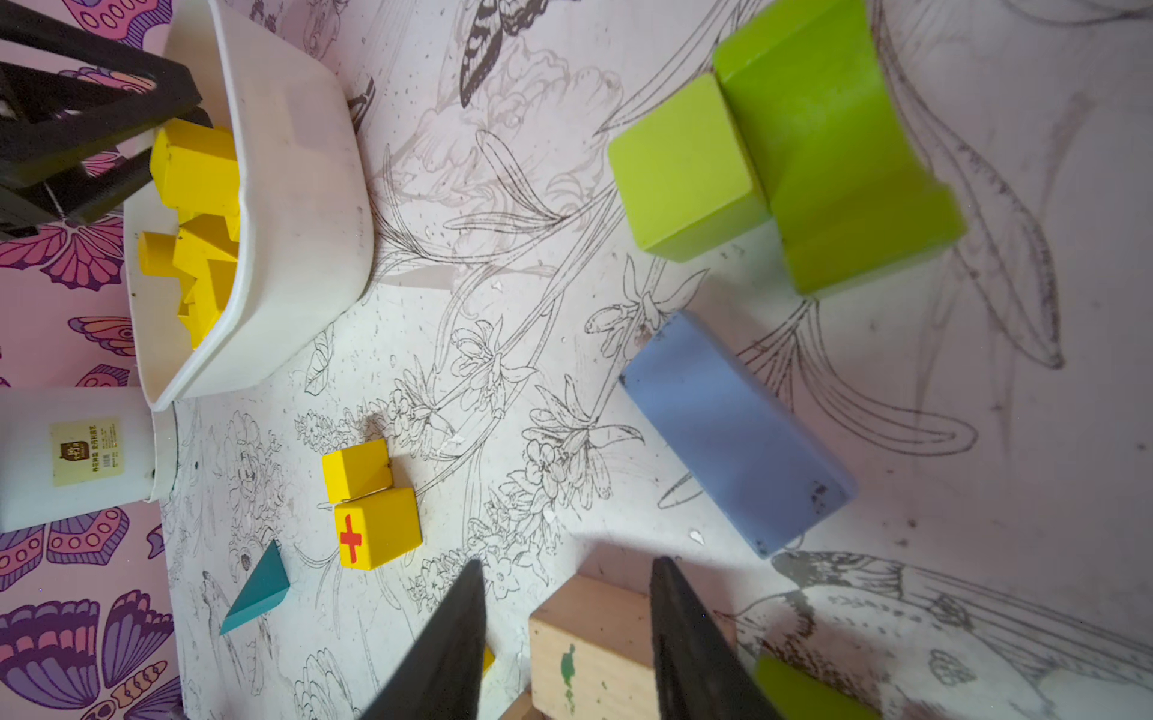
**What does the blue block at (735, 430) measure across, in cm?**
approx. 3.0 centimetres

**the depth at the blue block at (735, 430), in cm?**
approx. 10.8 centimetres

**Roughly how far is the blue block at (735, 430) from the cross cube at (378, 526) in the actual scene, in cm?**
approx. 17.5 centimetres

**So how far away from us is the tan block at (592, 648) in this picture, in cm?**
approx. 12.1 centimetres

